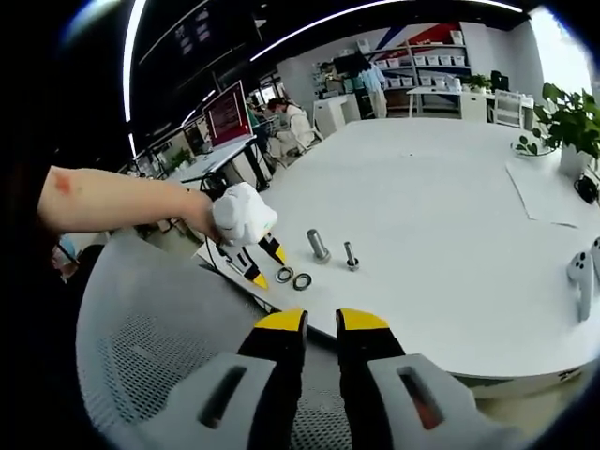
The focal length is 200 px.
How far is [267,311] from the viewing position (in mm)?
333

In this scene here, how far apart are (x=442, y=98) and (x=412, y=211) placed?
5274 mm

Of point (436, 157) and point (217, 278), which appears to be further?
point (436, 157)

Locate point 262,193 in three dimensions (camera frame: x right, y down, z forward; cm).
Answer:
(-18.6, -10.2, 68.6)

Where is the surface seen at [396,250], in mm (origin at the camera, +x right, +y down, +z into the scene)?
(142, 50, 325)

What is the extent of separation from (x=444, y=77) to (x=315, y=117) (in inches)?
137.07

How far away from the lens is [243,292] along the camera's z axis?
384 mm

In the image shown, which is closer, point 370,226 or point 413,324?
point 413,324

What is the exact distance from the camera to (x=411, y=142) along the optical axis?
668 millimetres

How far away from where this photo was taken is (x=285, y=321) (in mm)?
93

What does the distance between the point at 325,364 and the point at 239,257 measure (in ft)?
0.661

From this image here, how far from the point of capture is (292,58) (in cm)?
427.0

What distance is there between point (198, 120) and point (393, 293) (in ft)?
19.316

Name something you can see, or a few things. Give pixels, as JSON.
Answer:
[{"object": "mesh chair", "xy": [150, 366]}]

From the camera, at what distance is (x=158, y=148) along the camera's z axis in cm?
380.8

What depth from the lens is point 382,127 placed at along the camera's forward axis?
91.2cm

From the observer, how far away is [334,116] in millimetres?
3340

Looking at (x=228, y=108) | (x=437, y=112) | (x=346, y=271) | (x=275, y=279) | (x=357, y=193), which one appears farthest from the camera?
(x=437, y=112)
